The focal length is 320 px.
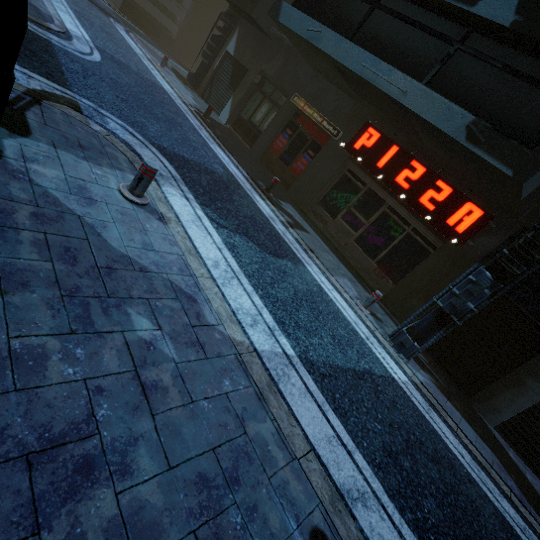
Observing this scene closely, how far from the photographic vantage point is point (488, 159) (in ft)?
19.8

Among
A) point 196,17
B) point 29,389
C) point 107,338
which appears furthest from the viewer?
point 196,17

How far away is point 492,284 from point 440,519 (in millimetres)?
4498

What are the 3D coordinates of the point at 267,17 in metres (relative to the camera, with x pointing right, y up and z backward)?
(-0.13, 10.24, -12.85)

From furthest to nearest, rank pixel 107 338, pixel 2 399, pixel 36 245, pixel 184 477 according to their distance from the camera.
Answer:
pixel 36 245
pixel 107 338
pixel 184 477
pixel 2 399

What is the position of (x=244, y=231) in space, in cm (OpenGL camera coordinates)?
(-55, 83, -679)

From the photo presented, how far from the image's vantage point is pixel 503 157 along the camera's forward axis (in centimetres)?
590

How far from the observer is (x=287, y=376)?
13.4ft

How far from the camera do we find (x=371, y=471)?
12.5ft

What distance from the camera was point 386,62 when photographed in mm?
7698

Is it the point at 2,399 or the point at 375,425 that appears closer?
the point at 2,399

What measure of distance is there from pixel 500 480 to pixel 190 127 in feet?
39.5

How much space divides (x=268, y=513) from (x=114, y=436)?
1.39m

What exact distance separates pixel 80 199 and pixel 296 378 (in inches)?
140

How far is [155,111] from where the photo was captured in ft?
29.6

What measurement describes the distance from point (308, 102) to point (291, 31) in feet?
10.1

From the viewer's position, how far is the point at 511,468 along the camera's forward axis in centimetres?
684

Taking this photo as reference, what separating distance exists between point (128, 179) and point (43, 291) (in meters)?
2.93

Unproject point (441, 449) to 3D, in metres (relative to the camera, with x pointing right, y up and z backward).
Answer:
(2.92, -3.06, -5.42)

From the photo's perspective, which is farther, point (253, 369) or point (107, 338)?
point (253, 369)

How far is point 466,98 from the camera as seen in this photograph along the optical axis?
668 centimetres

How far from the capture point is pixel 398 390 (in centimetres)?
603

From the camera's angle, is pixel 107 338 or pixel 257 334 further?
pixel 257 334
